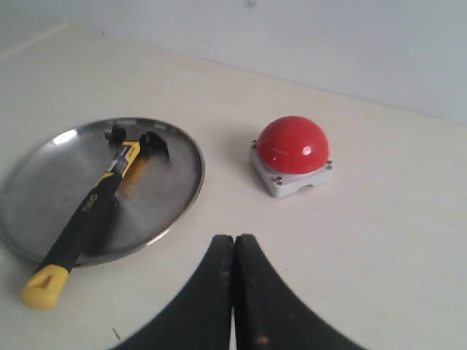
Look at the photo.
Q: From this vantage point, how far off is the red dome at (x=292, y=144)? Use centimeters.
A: Somewhere near 43.0 cm.
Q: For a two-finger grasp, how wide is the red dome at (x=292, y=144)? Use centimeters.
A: Probably around 8.6 cm.
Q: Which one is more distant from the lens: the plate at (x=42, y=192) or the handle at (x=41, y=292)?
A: The plate is further away.
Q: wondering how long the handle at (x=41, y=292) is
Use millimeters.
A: Around 234 mm long.
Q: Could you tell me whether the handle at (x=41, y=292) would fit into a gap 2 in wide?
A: Yes
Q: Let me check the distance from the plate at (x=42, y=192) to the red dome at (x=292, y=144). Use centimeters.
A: Estimated: 33.1 cm.
